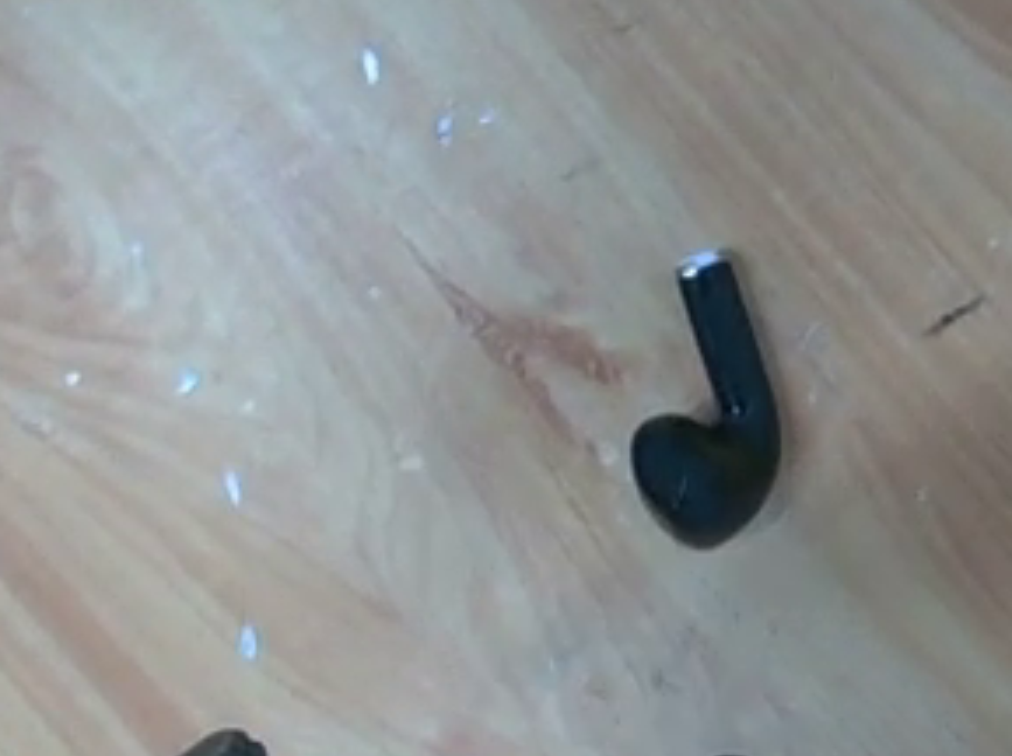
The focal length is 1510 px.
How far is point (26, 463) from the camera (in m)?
0.198
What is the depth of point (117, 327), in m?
0.188
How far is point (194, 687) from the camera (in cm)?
20.3
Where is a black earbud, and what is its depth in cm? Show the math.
Position in the image: (698, 460)
Edge pixels: (682, 540), (745, 307)
Size in pixels = √((745 - 682)² + (540 - 307)²) = 241 px
Physical size ≈ 2.7 cm
Depth = focal length × physical size / size in pixels = 1510 × 2.7 / 241 = 16.9 cm
